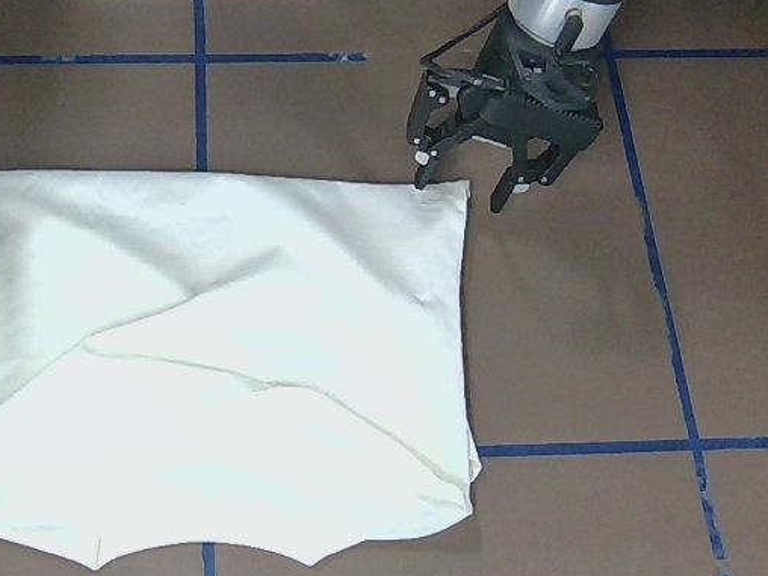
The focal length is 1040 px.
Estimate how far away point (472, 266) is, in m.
0.91
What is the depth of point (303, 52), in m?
1.01
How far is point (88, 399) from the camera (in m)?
0.83
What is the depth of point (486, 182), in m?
0.96
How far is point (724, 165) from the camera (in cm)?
97.2
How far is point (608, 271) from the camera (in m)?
0.92
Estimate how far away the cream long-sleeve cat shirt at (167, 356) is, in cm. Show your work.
Physical size: about 32.3 cm
Opposite edges: (167, 170), (167, 543)
Size in pixels = 543 - 170 = 373 px
Depth = focal length * physical size / size in pixels = 1040 * 32.3 / 373 = 90.1 cm
